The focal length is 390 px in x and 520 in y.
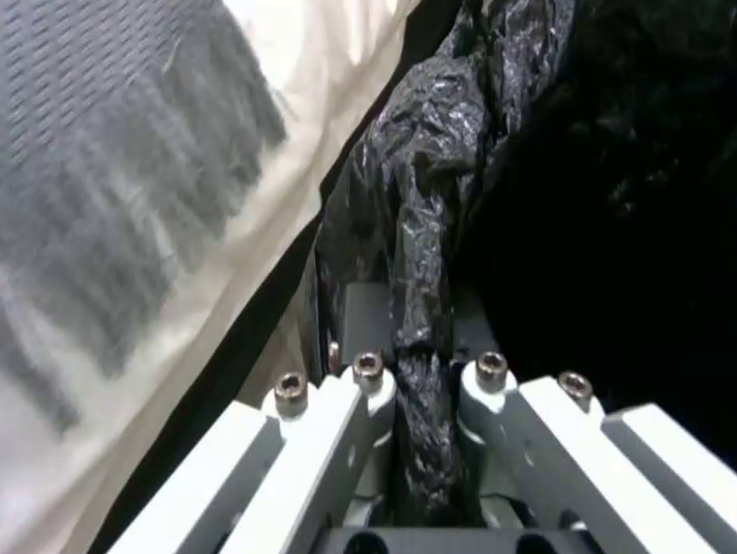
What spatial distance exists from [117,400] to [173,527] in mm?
244

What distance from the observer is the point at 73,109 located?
22.1 cm

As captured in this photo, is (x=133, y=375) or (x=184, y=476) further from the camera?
(x=133, y=375)

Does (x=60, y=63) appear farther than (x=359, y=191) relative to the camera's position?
Yes

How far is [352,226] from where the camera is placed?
129 mm

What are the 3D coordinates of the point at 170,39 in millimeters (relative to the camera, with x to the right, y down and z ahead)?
(-138, -124, 265)

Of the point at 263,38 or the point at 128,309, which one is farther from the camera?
the point at 263,38

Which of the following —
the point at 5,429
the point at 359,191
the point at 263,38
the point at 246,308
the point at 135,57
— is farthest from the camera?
the point at 246,308

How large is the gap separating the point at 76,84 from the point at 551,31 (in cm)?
25.2

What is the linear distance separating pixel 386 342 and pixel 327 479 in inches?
1.46

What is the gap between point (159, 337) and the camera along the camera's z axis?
0.279m

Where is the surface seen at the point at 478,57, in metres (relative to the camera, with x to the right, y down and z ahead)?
(0.035, -0.053, 0.122)

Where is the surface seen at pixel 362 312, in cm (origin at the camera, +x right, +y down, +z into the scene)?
(-0.1, 0.8, 11.0)

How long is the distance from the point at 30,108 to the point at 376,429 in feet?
0.777

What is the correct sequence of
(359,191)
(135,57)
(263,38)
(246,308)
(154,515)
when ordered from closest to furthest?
(154,515)
(359,191)
(135,57)
(263,38)
(246,308)

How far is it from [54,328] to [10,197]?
2.29 inches

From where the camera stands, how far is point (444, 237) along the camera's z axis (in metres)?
0.105

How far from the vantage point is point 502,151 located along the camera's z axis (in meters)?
0.115

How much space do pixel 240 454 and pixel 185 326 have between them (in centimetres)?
25.3

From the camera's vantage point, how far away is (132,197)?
0.817 feet

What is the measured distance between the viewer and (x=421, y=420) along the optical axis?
92mm

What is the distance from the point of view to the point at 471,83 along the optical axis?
0.118 metres

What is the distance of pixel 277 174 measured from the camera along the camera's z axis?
0.359 meters
